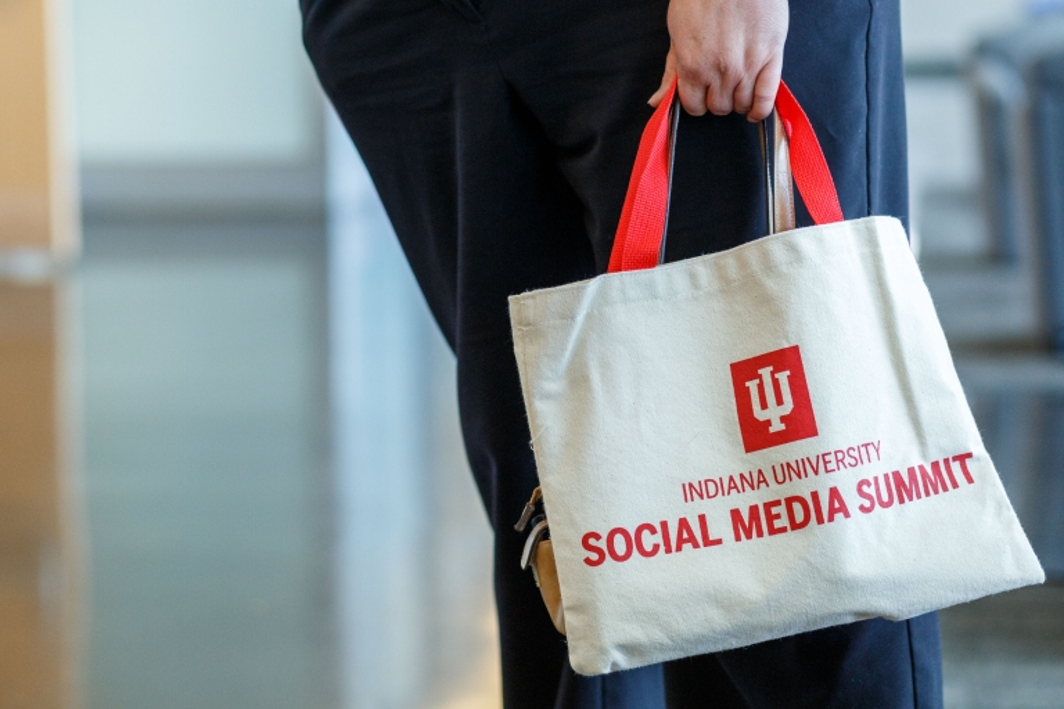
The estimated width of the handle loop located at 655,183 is 0.16 meters.
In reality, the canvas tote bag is 0.36 meters wide.
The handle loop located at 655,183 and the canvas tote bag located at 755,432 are 0.20 meters apart.
